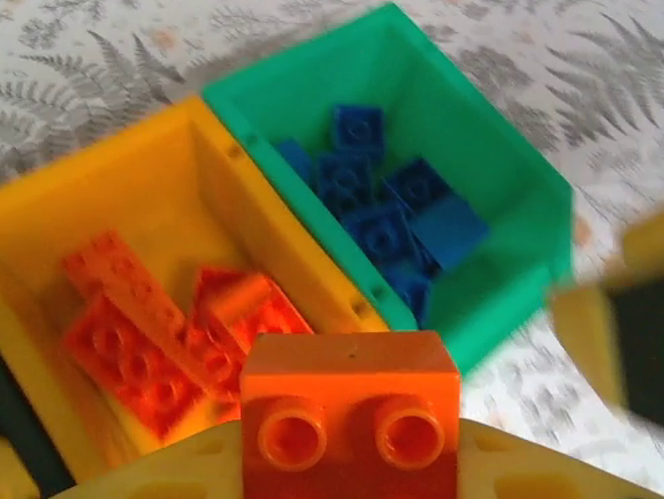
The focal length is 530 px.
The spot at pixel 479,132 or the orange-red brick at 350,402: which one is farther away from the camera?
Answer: spot at pixel 479,132
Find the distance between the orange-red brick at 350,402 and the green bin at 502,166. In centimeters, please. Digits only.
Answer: 22.8
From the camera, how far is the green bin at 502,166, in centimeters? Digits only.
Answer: 27.1
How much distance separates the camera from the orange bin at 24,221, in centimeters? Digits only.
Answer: 21.6
